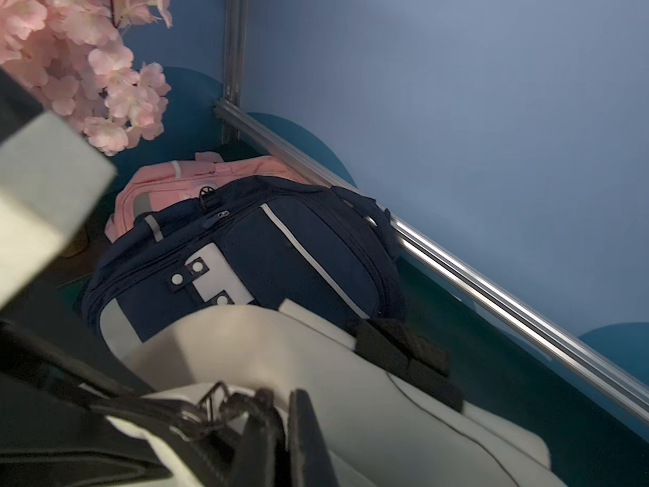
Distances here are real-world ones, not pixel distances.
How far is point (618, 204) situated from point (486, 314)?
0.859ft

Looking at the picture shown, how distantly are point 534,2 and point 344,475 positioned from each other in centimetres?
51.9

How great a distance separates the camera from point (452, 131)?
22.87 inches

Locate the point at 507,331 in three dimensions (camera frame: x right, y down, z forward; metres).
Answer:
(0.303, 0.137, 0.682)

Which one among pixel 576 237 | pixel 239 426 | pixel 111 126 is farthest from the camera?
pixel 576 237

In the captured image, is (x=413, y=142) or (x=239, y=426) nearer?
(x=239, y=426)

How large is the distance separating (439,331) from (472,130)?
0.310m

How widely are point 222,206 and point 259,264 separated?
122mm

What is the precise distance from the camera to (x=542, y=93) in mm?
488

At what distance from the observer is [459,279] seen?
25.71 inches

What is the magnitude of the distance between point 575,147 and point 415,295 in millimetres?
320

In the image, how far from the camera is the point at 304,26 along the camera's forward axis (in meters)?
0.651

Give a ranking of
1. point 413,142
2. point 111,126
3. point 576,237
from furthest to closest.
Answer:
point 413,142 → point 576,237 → point 111,126

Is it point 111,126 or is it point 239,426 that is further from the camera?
point 111,126

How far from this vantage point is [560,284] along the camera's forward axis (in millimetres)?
582

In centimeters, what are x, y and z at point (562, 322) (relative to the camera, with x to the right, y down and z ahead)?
(34.4, 10.7, 60.6)

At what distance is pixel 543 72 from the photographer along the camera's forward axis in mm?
477

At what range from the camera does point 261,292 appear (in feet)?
1.715

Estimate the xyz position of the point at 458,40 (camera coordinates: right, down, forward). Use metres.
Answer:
(0.179, -0.261, 0.513)

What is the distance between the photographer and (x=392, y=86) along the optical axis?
60.5 centimetres

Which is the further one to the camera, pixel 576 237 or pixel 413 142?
pixel 413 142

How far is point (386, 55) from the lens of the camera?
0.585 m

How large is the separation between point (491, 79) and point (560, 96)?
0.080 m
